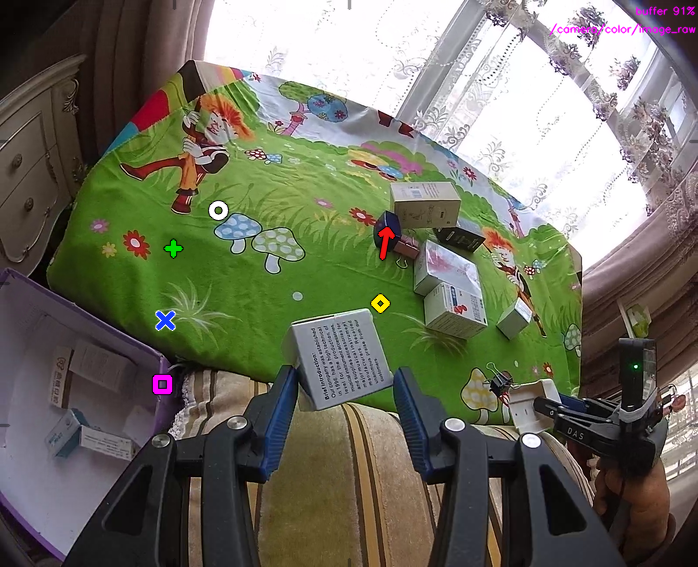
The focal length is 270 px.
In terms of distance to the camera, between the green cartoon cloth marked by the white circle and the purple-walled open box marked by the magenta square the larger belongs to the green cartoon cloth.
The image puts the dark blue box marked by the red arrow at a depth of 319 mm.
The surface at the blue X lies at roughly 193 mm from the camera.
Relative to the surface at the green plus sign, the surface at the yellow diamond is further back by 62 mm.
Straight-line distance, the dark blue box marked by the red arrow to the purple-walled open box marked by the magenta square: 290 mm.
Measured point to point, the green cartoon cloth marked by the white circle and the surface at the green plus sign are 76 mm apart.
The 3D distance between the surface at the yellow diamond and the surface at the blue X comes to 215 mm.
